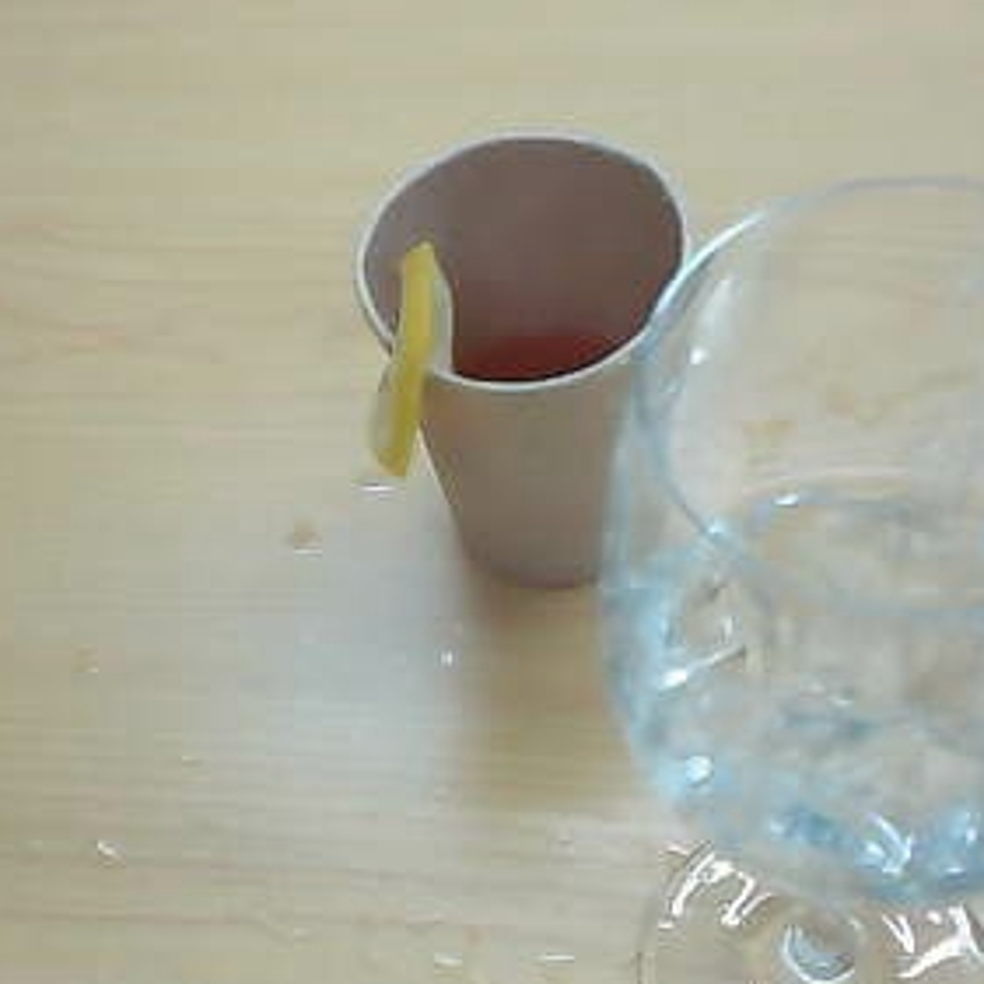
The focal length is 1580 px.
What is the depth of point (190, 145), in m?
0.515
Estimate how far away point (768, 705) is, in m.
0.203
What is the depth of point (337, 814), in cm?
37.7
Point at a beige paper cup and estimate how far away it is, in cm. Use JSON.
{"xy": [558, 236], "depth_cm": 37.9}
